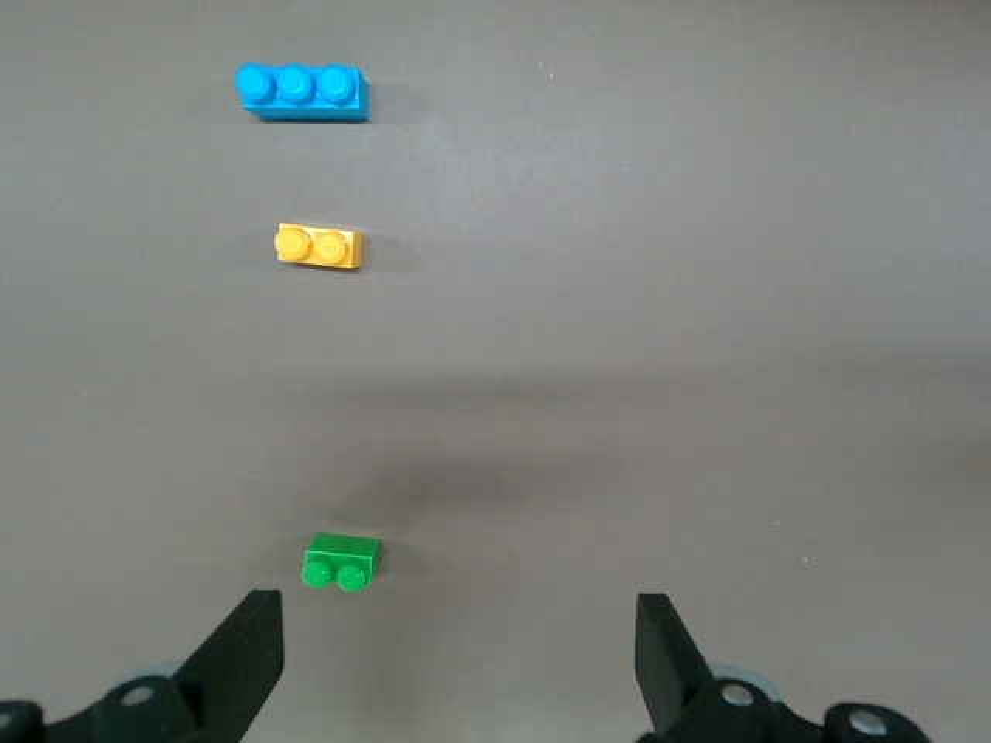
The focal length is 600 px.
Would shifting the gripper slightly rightward, as seen by the camera, bring it nearer to the yellow block at 312,246? Answer in JSON. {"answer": "no"}
To slide the yellow block at 312,246 toward the centre of the photo, which side of it should I push, left or right? Answer in JSON. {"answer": "left"}
